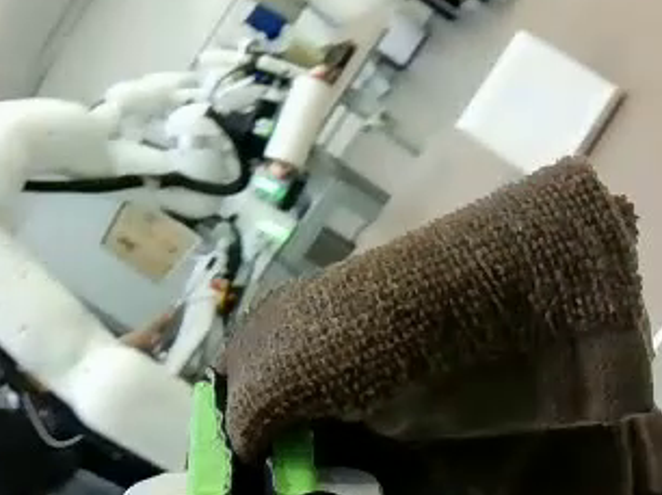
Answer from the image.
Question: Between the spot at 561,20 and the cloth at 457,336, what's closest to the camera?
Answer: the cloth at 457,336

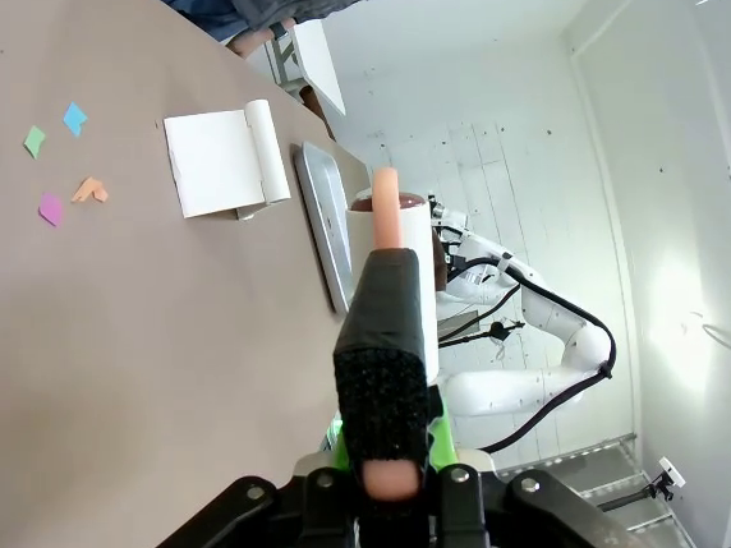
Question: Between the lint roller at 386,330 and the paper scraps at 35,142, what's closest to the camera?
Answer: the lint roller

